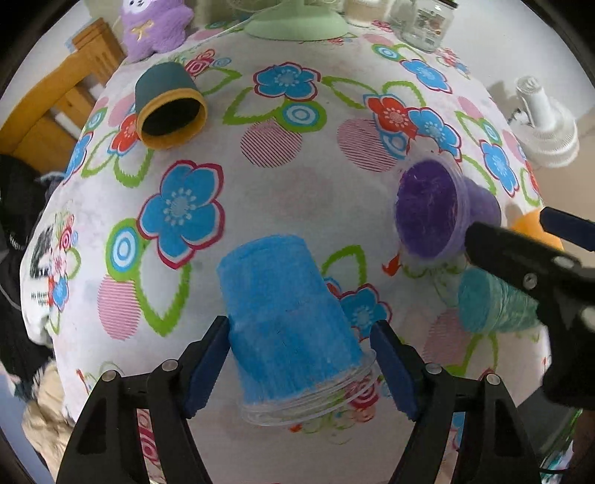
Tell me the distance between the camera and the spot at (230, 98). (in mm)
189 mm
Need the farther of the spot at (143, 133) and the spot at (385, 341) from the camera.
the spot at (143, 133)
From where this photo was taken, how far away is the spot at (155, 167), in mm?
173 mm
what is distance of the spot at (397, 302) to the camera
(in mm)
161 mm
How far is the spot at (197, 330) from where the picture was taken, in mm?
152 mm
the depth at the spot at (409, 100), in mm?
200 mm
What is the Euclidean distance between the spot at (230, 98) and the spot at (385, 341), in mm?
252 mm
Next, the distance between the spot at (197, 330) and the spot at (409, 100). (in mm)
322 mm
